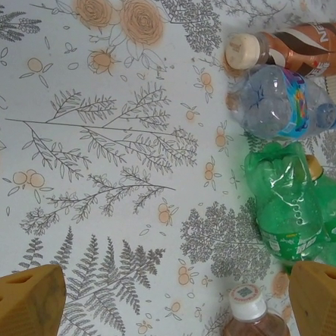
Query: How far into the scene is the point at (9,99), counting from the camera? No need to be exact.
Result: 19 cm, roughly.
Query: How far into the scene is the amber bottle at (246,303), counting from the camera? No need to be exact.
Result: 25 cm, roughly.
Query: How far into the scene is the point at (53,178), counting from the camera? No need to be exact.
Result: 21 cm, roughly.
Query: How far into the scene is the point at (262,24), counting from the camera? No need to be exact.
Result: 34 cm, roughly.
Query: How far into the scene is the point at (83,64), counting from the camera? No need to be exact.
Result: 22 cm, roughly.
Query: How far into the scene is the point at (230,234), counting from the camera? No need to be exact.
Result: 30 cm, roughly.
